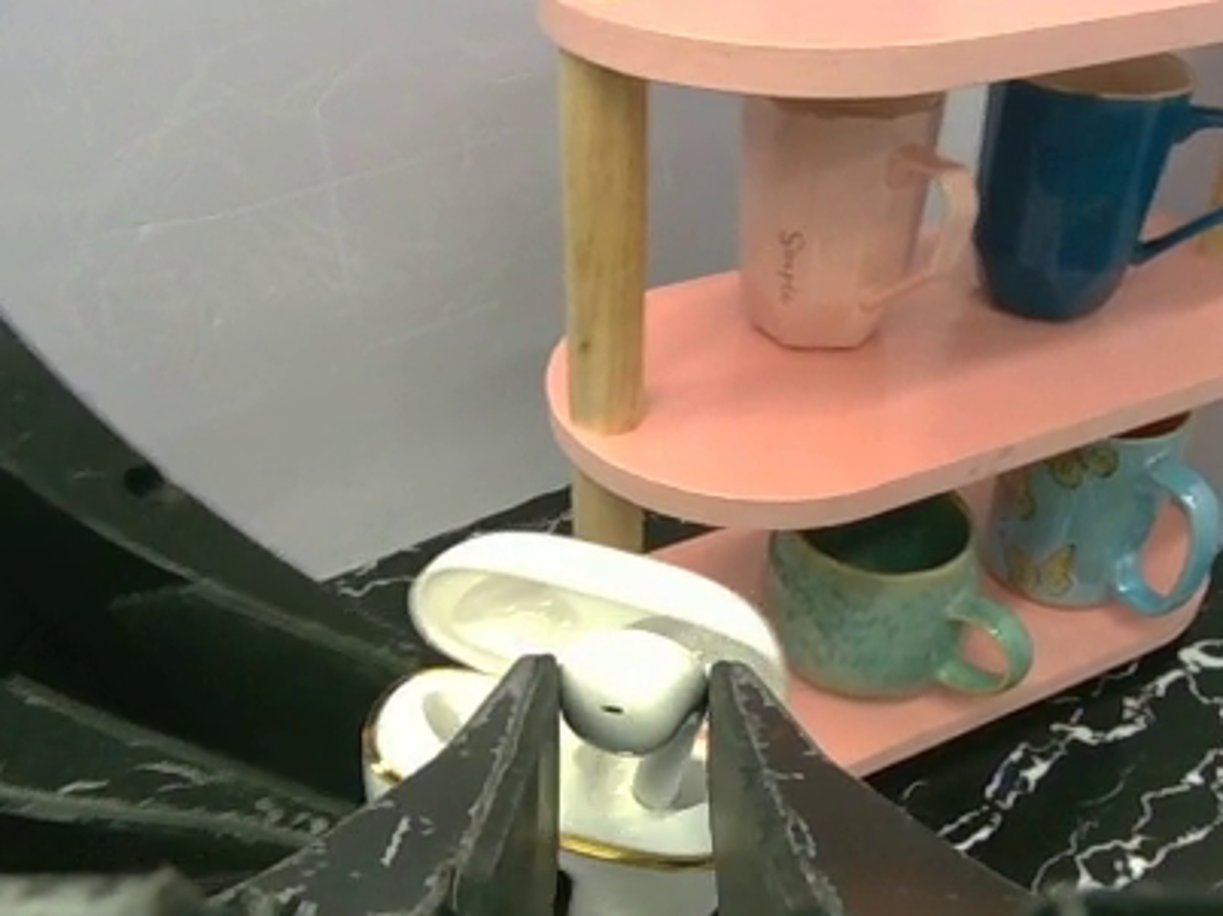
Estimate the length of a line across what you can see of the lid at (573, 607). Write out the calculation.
True size: about 5.0 cm
Endpoints: (412, 596), (764, 622)
Apparent size = sqrt((764 - 412)^2 + (622 - 596)^2) = 353 px
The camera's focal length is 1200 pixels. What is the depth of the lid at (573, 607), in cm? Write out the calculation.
Distance from the camera = focal length * true size / apparent size = 1200 * 5.0 / 353 = 17.0 cm
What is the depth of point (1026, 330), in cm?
55.2
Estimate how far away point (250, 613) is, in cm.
17.7
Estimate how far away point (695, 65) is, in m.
0.35
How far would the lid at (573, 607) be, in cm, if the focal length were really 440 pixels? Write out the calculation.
Distance from the camera = focal length * true size / apparent size = 440 * 5.0 / 353 = 6.2 cm
